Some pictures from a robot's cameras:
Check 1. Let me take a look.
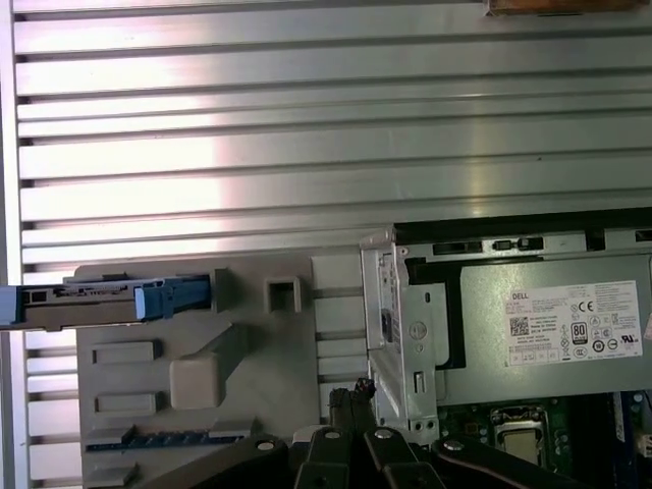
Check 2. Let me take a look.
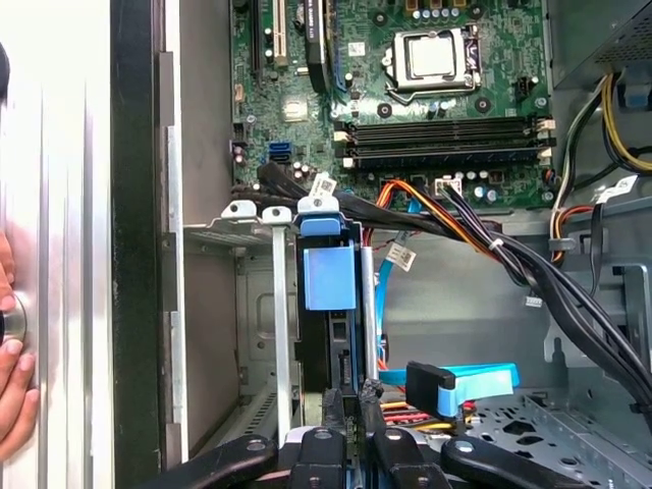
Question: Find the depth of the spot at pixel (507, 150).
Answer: 10.9 in

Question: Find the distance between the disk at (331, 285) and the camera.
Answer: 6.7 in

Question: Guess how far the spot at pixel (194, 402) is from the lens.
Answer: 8.7 in

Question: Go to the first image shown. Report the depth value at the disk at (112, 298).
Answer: 8.7 in

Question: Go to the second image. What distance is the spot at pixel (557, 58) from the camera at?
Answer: 12.1 in

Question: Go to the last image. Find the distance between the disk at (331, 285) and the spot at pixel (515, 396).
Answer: 8.8 in

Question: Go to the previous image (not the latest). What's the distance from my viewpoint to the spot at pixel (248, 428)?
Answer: 13.5 in

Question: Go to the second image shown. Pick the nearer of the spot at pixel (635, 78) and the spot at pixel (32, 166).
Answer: the spot at pixel (635, 78)

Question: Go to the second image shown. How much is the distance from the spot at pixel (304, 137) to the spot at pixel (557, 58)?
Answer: 8.1 in

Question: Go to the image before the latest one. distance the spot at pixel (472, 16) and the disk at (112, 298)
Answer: 15.6 in

